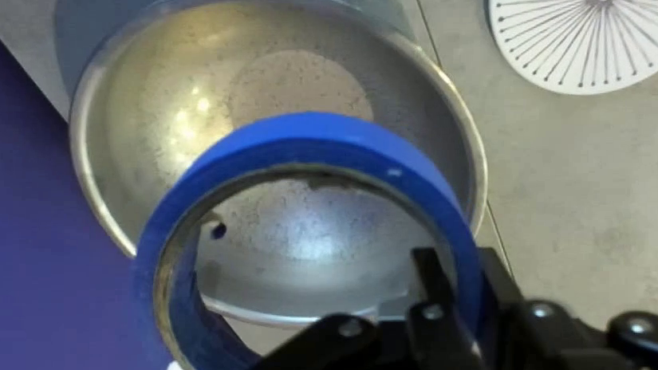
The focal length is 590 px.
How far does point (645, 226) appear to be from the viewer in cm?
35.6

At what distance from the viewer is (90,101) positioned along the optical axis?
0.262 meters

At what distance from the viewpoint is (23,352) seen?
0.382 m

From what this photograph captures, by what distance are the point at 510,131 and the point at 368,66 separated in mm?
92

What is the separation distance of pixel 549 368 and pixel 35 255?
0.370m

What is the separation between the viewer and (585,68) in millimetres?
296

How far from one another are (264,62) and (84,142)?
0.098 meters

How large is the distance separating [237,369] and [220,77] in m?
0.181

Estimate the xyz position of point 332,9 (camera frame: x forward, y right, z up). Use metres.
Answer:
(0.243, 0.002, 0.071)

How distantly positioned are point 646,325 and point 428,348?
0.155 ft

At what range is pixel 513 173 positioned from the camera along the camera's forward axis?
347 mm

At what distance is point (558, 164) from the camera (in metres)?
0.339

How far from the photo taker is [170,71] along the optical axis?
0.303 m

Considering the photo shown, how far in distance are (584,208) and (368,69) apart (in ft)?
0.536

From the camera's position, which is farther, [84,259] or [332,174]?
[84,259]

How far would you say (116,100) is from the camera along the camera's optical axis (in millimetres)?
284

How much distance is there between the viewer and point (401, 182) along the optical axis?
141mm

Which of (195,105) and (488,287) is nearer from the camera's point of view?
(488,287)

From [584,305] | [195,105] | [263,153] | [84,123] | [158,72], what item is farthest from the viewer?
[584,305]

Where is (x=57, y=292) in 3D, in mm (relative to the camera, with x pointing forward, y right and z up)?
(403, -186, -74)

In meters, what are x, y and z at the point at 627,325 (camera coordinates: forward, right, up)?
(0.117, 0.061, -0.029)

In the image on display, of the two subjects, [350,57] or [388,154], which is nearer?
[388,154]

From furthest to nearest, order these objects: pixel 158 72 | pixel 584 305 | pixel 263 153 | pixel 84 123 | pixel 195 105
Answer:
pixel 584 305 → pixel 195 105 → pixel 158 72 → pixel 84 123 → pixel 263 153
